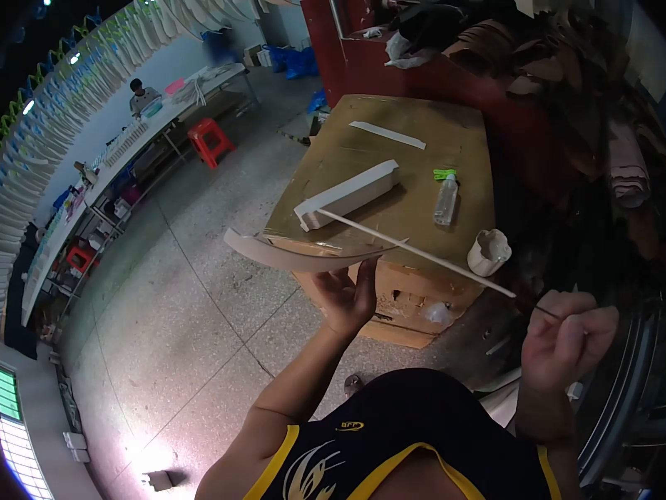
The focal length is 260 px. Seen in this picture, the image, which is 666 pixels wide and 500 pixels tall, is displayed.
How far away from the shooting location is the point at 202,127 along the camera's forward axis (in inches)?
79.59

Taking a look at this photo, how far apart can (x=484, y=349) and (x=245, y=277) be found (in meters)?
1.500

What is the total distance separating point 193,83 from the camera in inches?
77.03

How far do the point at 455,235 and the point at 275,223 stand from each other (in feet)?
1.285

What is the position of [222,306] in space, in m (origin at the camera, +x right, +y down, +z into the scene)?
(-0.745, 0.376, 1.569)

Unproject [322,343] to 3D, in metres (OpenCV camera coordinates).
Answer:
(-0.015, 0.130, 0.342)

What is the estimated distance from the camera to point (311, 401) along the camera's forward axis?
345 mm

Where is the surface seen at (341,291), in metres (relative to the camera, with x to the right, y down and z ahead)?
(0.010, 0.051, 0.309)

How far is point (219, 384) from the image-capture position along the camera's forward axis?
130.6cm

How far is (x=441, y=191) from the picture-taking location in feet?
1.677

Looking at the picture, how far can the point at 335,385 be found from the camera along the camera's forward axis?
1224 millimetres

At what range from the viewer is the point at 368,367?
123.4cm

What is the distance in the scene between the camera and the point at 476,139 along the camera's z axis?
0.603 metres

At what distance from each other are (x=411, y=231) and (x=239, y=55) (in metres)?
5.051

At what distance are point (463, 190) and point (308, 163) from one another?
399 mm

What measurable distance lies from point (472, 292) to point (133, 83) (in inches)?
148.10

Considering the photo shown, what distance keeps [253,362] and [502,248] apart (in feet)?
4.632

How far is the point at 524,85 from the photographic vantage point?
384mm
